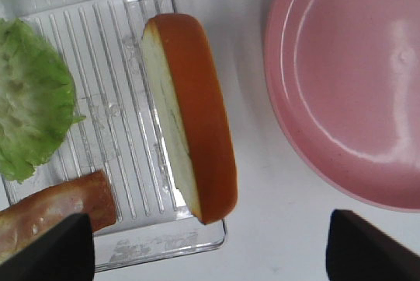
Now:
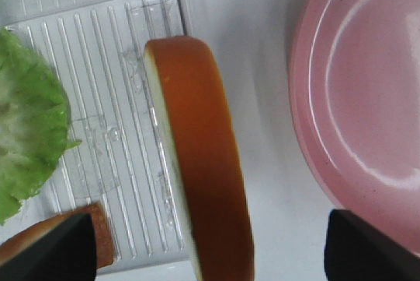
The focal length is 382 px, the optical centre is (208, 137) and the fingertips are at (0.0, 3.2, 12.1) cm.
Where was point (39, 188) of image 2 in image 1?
[48, 157]
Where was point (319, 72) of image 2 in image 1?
[290, 54]
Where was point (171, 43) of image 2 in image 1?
[170, 16]
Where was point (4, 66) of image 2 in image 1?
[17, 51]
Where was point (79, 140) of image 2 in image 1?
[84, 116]
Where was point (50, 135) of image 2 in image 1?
[58, 110]
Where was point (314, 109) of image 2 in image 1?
[286, 86]
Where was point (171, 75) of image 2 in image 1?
[171, 38]
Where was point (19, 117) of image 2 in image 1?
[32, 95]
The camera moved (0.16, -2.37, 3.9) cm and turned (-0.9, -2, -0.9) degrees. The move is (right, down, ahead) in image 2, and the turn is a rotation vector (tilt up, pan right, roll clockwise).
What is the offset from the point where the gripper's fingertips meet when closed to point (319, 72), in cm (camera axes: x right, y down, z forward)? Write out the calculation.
Match in image 1: (290, 54)
Lens distortion: small
Corrected for the turn = (290, 54) rotated by (0.9, 2, 0.9) degrees = (306, 48)
Parallax in y = 48 - 72 = -24 px
Pixels from centre = 48 - 137 = -89 px
Depth = (focal length * move down - pixels from centre * move ahead) / parallax = (382 * (-2.37) - (-89) * 3.9) / (-24) = (-905.34 - (-347.1)) / (-24) = -558.24 / (-24) = 23.3 cm
Right of the camera = (x - centre x) * depth / focal length = (319 - 208) * 23.3 / 382 = 6.8 cm
Down from the camera = (y - centre y) * depth / focal length = (72 - 137) * 23.3 / 382 = -4.0 cm
Offset = (right, down, depth) - fingertips = (6.8, -4.0, 23.3) - (0.0, 3.2, 12.1) = (6.8, -7.2, 11.2) cm
If I closed now, would that point be between the fingertips? no
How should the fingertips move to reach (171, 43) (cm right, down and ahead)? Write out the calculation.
Match in image 1: (170, 16)
Lens distortion: small
Corrected for the turn = (170, 16) rotated by (0.9, 2, 0.9) degrees = (185, 9)
Parallax in y = 9 - 43 = -34 px
Pixels from centre = 9 - 137 = -128 px
Depth = (focal length * move down - pixels from centre * move ahead) / parallax = (382 * (-2.37) - (-128) * 3.9) / (-34) = (-905.34 - (-499.2)) / (-34) = -406.14 / (-34) = 11.9 cm
Right of the camera = (x - centre x) * depth / focal length = (171 - 208) * 11.9 / 382 = -1.2 cm
Down from the camera = (y - centre y) * depth / focal length = (43 - 137) * 11.9 / 382 = -2.9 cm
Offset = (right, down, depth) - fingertips = (-1.2, -2.9, 11.9) - (0.0, 3.2, 12.1) = (-1.2, -6.1, -0.2) cm
If I closed now, would that point be between the fingertips? no
